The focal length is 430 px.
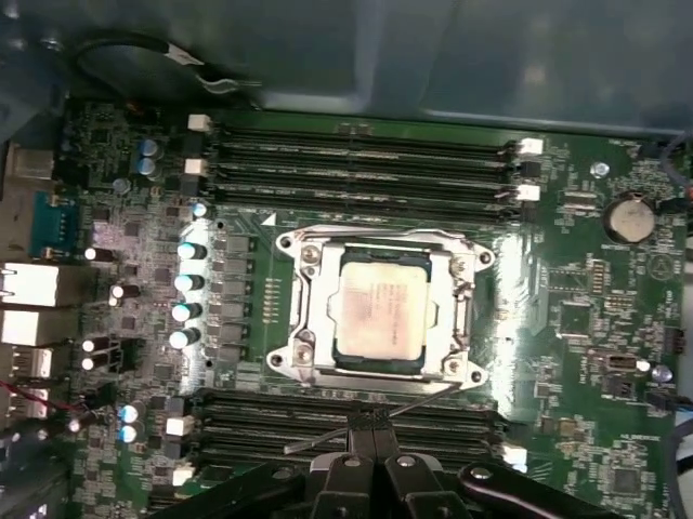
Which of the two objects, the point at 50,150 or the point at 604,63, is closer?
the point at 604,63

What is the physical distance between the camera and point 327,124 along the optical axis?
205 millimetres

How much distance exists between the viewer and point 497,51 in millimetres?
143

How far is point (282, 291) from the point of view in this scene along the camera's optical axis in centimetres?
20.3

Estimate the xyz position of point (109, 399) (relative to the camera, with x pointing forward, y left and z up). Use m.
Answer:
(0.201, 0.111, -0.064)

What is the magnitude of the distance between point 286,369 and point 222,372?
31mm

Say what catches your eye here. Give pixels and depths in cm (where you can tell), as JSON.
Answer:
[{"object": "green board", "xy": [563, 304], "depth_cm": 20.2}, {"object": "cover", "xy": [462, 300], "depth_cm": 19.7}, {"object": "thin wire lever", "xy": [331, 434]}, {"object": "cpu", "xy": [381, 309], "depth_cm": 19.5}]

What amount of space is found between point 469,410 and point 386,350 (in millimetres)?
50

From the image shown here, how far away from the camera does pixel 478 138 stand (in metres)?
0.203

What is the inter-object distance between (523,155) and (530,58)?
5.0 centimetres

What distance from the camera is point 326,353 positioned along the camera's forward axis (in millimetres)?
196

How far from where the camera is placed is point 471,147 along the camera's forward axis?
0.200m

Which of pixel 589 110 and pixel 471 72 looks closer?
pixel 471 72

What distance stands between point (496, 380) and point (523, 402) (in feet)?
0.055

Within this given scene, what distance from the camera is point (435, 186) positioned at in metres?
0.201

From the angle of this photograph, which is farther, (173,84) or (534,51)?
(173,84)

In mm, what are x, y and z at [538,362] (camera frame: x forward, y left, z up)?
(202, -92, -47)

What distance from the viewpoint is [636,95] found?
0.545 feet
